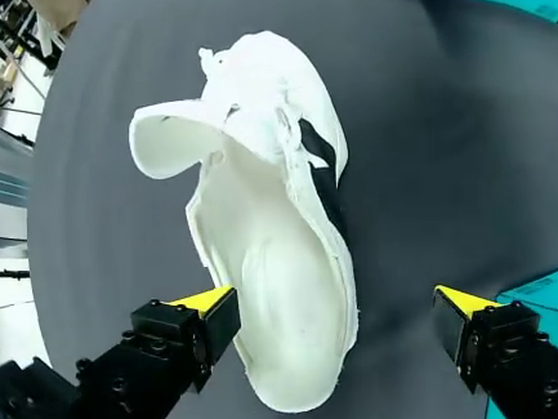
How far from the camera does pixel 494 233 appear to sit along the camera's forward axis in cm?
20.0

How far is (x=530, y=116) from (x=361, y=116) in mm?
215

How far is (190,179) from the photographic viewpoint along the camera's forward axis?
0.258m

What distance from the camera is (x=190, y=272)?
0.249 metres

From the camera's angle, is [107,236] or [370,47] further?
[107,236]

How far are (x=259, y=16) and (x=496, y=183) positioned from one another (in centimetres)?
33.2

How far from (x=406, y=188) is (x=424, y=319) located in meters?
0.122

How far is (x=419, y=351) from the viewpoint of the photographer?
0.203 m

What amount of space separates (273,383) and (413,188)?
0.634 feet

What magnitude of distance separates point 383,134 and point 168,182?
0.217m

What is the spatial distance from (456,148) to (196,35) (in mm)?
333

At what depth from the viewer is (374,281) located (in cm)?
21.8

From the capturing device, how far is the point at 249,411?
0.225 m

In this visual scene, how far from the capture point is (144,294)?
0.841ft

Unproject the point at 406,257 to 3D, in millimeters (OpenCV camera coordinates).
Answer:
(109, 43, 215)

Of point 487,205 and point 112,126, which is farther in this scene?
point 112,126

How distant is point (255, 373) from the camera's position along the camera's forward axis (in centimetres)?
14.4

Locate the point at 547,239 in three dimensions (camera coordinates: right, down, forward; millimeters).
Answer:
(283, 40, 184)

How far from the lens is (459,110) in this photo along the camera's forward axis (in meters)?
0.218

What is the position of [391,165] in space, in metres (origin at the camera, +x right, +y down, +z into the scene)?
(0.100, -0.039, 0.226)

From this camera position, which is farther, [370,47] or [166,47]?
[166,47]
